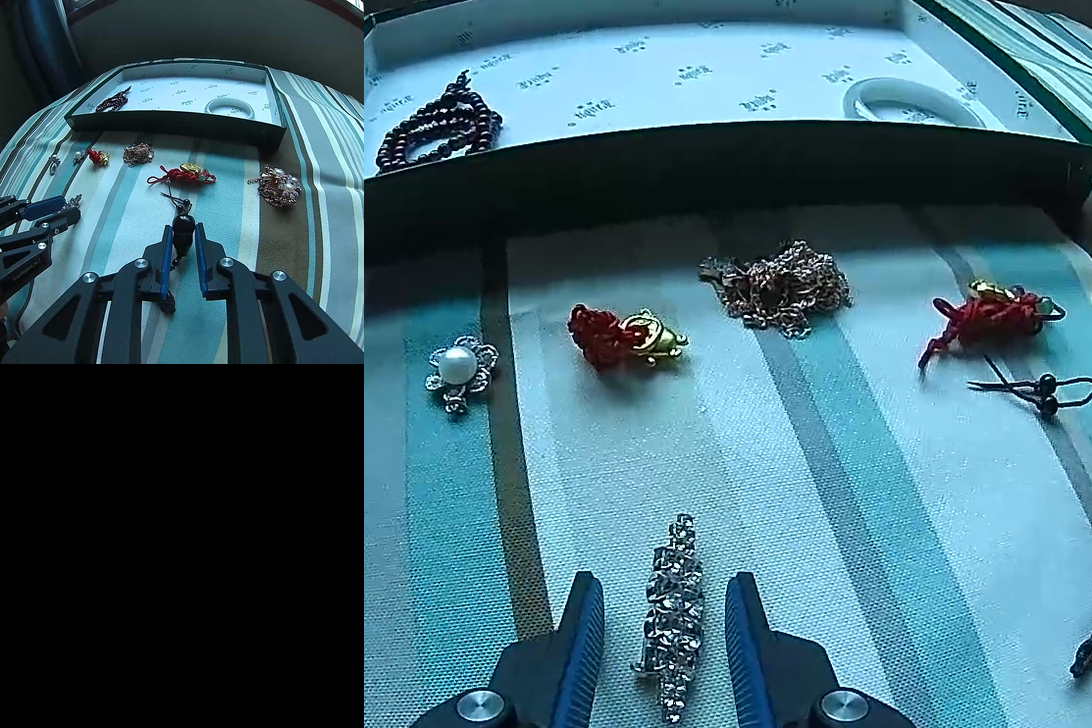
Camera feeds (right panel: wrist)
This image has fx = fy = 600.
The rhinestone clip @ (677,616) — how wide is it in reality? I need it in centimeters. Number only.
1.2
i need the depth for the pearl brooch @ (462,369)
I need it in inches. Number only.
6.0
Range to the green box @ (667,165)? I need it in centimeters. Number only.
17.1
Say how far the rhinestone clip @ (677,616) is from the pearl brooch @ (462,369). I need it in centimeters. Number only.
8.5
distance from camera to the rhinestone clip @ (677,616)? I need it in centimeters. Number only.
11.9
